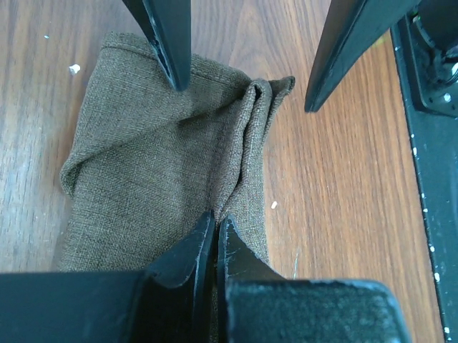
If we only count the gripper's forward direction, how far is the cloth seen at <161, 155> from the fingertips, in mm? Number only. 26
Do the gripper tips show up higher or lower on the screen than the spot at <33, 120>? lower
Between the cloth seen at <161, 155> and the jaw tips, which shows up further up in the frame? the cloth seen at <161, 155>
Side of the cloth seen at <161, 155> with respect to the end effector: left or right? left
